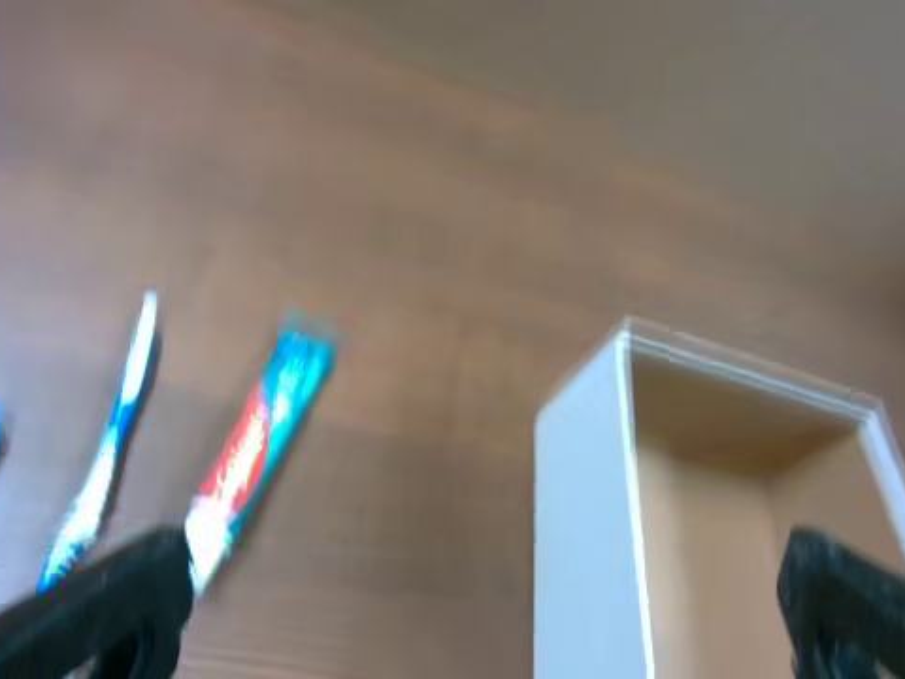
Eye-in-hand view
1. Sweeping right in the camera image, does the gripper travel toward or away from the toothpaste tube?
away from
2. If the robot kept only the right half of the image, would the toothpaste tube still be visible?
no
